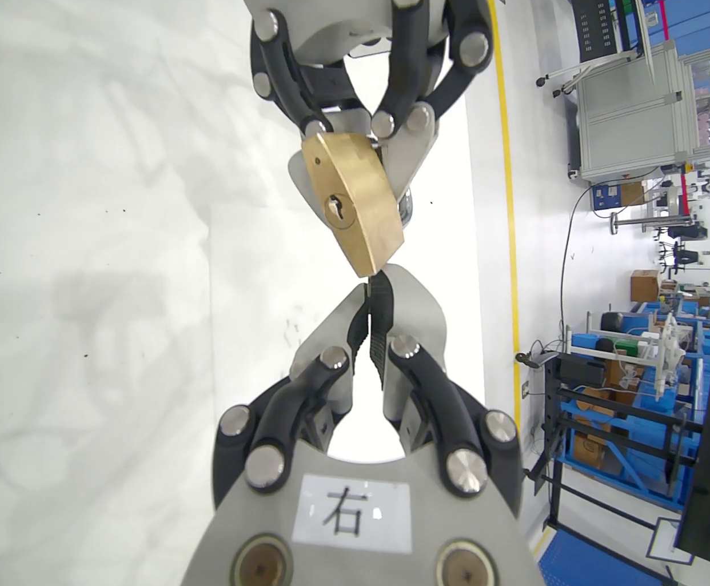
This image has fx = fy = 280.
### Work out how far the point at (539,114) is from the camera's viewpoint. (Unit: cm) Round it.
About 207 cm from the camera.

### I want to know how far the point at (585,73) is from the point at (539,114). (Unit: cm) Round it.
Roughly 61 cm.

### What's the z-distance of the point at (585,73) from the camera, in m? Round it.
2.04 m, roughly.

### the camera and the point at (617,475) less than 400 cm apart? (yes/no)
yes

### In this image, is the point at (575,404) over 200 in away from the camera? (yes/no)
no

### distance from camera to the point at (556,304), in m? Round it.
Its depth is about 2.42 m.

